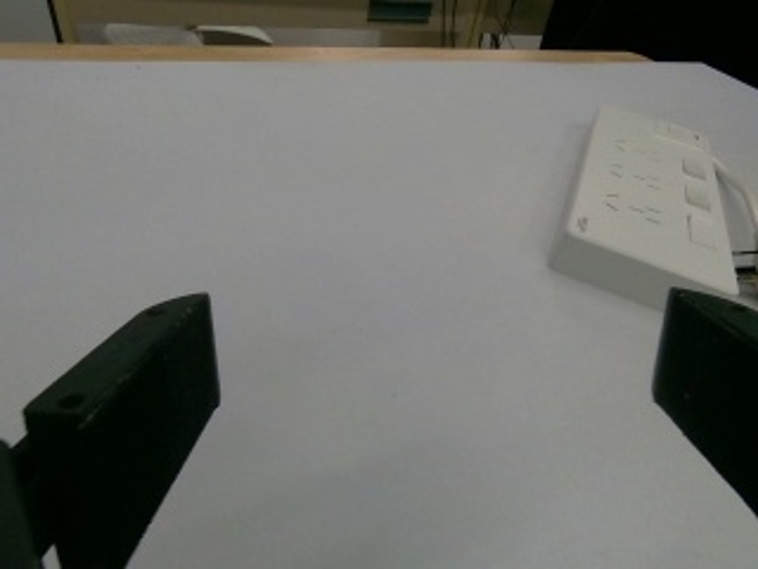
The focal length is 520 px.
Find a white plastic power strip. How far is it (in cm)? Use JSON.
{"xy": [640, 243], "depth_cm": 26.2}
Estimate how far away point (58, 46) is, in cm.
44.7
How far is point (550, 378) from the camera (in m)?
0.217
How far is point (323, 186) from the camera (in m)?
0.301
